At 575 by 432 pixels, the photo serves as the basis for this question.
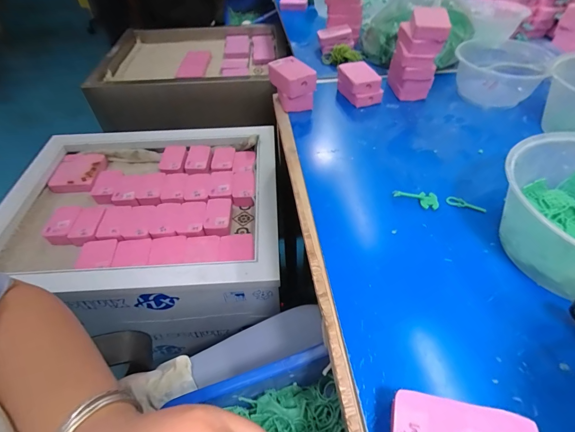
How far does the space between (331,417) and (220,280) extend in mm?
229

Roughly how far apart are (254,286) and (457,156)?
0.332 metres

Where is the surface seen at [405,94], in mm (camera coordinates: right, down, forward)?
(183, -189, 488)

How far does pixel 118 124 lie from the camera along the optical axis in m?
0.895

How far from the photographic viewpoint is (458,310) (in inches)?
10.46

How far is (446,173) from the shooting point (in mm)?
382

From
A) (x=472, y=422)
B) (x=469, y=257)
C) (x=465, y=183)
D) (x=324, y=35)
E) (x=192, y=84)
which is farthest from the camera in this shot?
(x=192, y=84)

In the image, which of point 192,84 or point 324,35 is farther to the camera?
point 192,84

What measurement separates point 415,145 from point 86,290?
50.3 cm

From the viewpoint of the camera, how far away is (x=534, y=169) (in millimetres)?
316

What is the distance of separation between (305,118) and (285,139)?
5.8 centimetres

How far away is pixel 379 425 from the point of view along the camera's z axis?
0.690 ft

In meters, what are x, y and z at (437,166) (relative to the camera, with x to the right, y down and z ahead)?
(0.187, -0.061, 0.391)

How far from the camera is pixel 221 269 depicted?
48.0cm

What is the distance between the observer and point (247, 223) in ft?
1.936

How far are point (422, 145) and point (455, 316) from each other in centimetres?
24.1

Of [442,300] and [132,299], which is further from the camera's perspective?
[132,299]

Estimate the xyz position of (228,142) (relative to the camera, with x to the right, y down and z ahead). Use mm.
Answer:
(-132, -166, 705)

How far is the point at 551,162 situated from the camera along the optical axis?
314 mm

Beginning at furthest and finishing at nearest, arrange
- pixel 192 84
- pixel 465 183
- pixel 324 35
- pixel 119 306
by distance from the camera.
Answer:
pixel 192 84 > pixel 324 35 > pixel 119 306 > pixel 465 183

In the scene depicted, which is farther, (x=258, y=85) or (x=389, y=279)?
(x=258, y=85)

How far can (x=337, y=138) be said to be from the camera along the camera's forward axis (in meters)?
0.426

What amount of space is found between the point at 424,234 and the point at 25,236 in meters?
0.666
